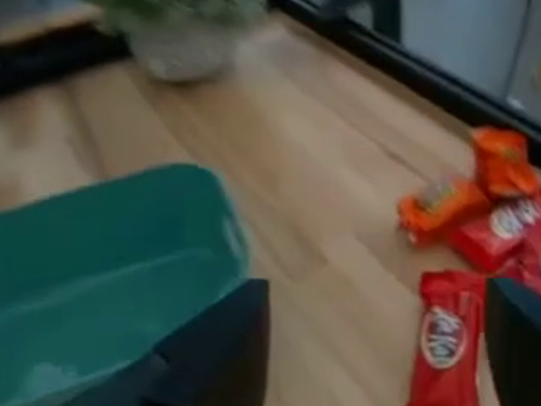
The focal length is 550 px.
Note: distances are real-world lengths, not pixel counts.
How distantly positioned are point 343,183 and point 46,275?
188 mm

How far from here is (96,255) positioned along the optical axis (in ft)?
1.07

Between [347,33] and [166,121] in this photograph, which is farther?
[347,33]

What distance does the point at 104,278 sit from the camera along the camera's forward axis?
32.9 cm

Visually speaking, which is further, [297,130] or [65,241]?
[297,130]

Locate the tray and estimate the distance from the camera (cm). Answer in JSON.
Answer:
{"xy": [53, 306], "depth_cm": 31.8}

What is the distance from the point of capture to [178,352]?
2.94 inches

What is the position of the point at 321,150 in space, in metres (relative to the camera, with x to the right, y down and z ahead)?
(0.037, -0.037, 0.396)

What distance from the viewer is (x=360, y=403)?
24.8 centimetres

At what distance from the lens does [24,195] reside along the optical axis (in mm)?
403

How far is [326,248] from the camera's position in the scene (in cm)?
32.4

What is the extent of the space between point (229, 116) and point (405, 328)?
0.24 m

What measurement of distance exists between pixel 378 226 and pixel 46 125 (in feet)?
0.97

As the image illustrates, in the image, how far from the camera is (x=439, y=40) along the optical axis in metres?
2.33

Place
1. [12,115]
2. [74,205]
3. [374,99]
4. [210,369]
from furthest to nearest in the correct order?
[12,115]
[374,99]
[74,205]
[210,369]

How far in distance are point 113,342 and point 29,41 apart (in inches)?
15.14

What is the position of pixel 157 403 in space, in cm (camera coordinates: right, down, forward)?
(-1.2, 2.2, 6.2)

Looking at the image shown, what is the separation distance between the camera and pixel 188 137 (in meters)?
0.43
